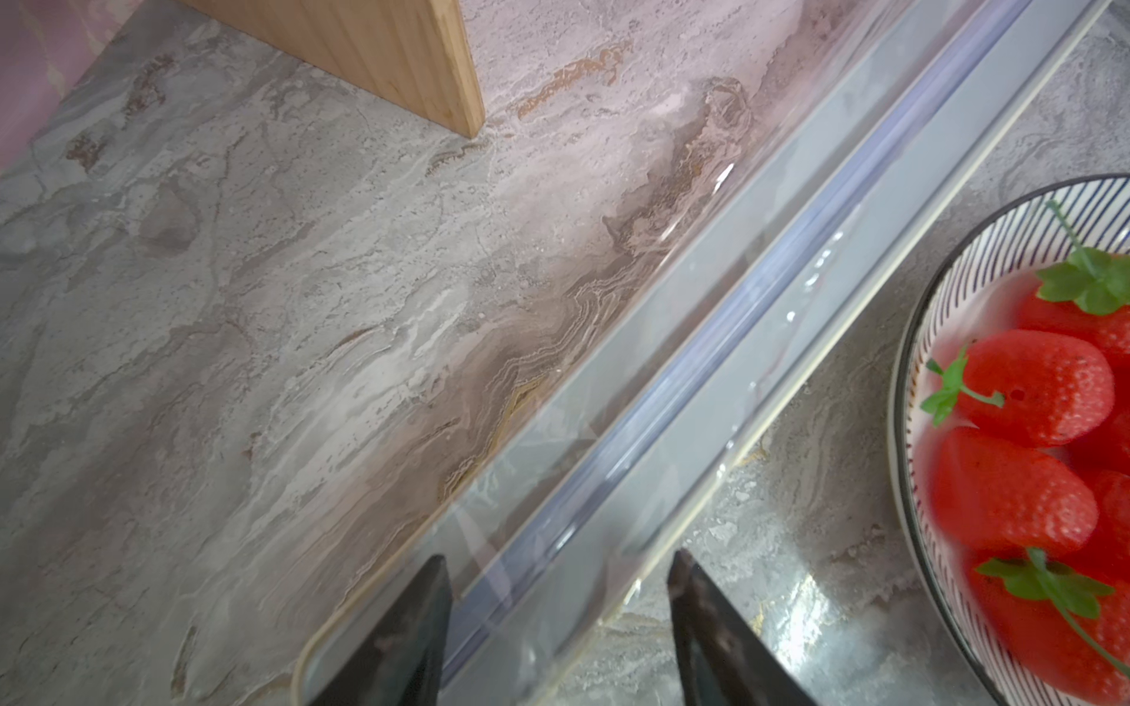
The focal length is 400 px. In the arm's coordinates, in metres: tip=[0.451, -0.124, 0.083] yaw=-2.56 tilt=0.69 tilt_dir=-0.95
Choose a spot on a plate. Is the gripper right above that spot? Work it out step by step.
Plate: at (917, 342)
Where the gripper would land: (567, 517)
Error right in the picture ≈ 0.120 m
Error up in the picture ≈ 0.059 m
Picture right, in the arm's axes = (cos(yaw), sin(yaw)) = (cos(-2.56), sin(-2.56)) = (-0.836, -0.549)
Picture up, in the arm's axes = (-sin(yaw), cos(yaw)) = (0.549, -0.836)
Move = error right * picture right + error up * picture up = 0.120 * (-0.836, -0.549) + 0.059 * (0.549, -0.836) = (-0.068, -0.115) m
Goal = tip + move = (0.451, -0.124) + (-0.068, -0.115) = (0.383, -0.239) m
Distance to move = sqrt((-0.068)^2 + (-0.115)^2) = 0.134 m
Lined up (within 0.02 m)? 0.134 >= 0.02, so no
